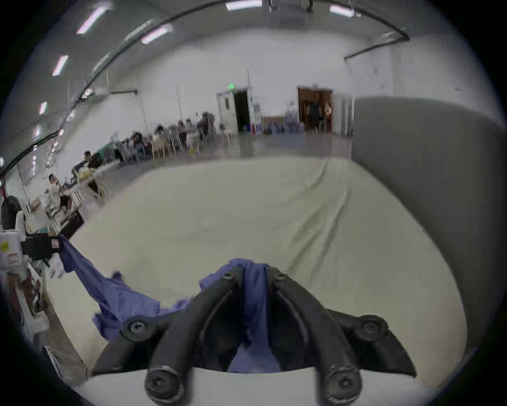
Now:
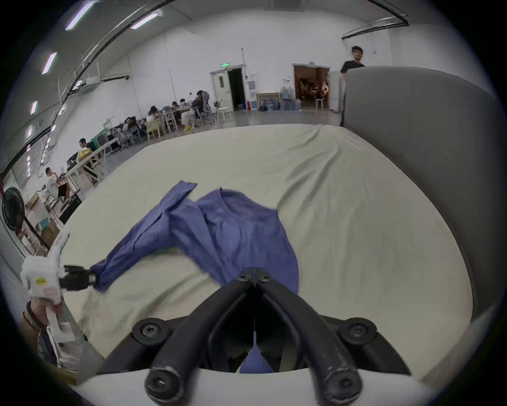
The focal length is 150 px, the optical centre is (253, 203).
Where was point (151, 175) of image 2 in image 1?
[152, 213]
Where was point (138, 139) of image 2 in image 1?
[143, 157]
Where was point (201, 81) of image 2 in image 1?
[207, 102]
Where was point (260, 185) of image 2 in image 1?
[267, 245]
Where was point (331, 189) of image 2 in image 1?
[341, 250]
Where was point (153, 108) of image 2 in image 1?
[159, 127]
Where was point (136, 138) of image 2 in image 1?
[141, 156]
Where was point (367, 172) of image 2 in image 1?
[377, 222]
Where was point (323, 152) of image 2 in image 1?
[332, 197]
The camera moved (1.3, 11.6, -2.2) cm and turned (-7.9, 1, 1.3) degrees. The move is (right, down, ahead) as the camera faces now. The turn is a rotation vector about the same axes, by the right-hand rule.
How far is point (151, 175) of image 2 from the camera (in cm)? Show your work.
In image 1: (152, 213)
Lens distortion: too large to triangulate
Estimated depth ≈ 65.0 cm
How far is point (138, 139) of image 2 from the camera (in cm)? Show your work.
In image 1: (143, 157)
Lens distortion: too large to triangulate
Estimated depth ≈ 448.7 cm
